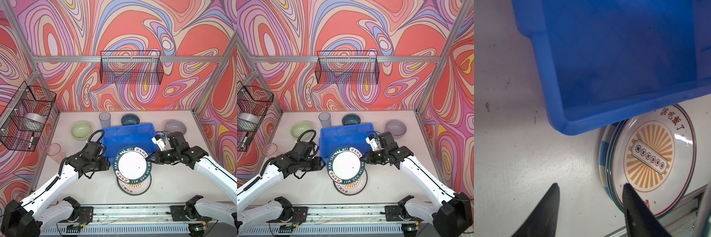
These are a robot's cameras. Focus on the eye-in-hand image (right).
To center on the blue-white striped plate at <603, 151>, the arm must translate right.
